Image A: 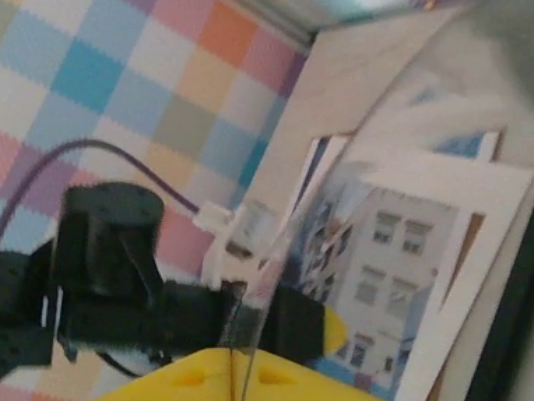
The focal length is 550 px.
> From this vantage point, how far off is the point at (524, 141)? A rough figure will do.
0.51m.
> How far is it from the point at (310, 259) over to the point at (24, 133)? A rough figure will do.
0.45m.
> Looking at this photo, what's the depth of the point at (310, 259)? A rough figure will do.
0.69m.
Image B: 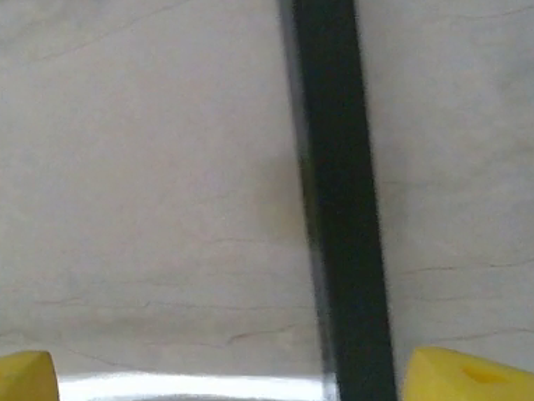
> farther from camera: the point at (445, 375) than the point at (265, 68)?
No.
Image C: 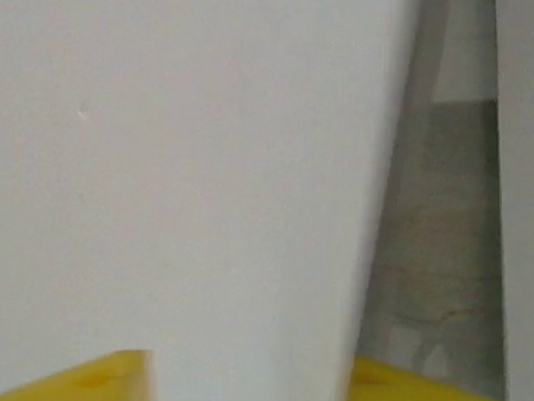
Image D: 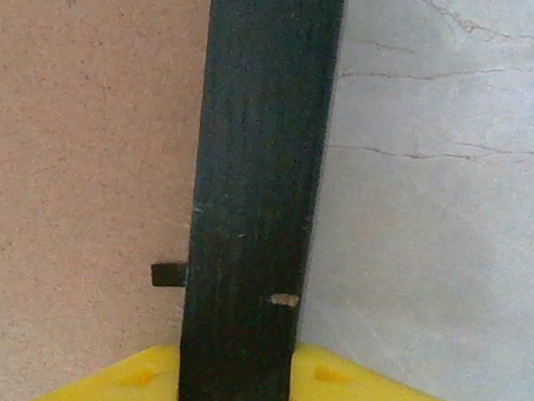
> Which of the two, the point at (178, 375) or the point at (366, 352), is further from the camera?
The point at (366, 352).
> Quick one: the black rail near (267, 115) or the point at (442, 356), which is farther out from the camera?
The point at (442, 356).
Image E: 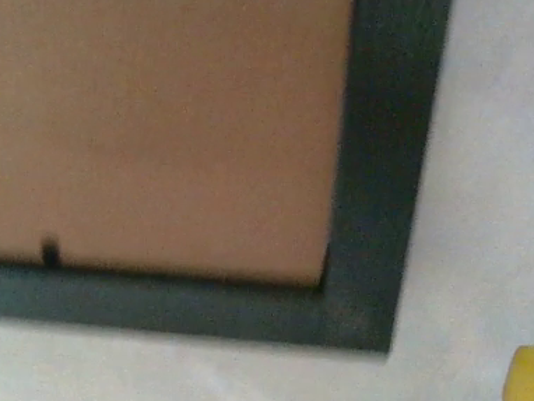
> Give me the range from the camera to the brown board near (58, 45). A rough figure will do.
0.13m.
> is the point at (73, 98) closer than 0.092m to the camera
No.
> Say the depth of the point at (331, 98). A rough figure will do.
0.13m.
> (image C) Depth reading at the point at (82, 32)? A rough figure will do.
0.20m.
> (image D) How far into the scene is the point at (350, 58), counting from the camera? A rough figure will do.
0.10m.
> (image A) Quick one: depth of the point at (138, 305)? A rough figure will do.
0.39m.
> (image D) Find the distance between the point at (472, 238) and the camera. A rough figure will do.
0.10m.
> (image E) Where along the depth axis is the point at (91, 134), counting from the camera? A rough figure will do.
0.14m.
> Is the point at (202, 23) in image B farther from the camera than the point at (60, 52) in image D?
Yes.
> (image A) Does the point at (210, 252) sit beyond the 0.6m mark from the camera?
No.
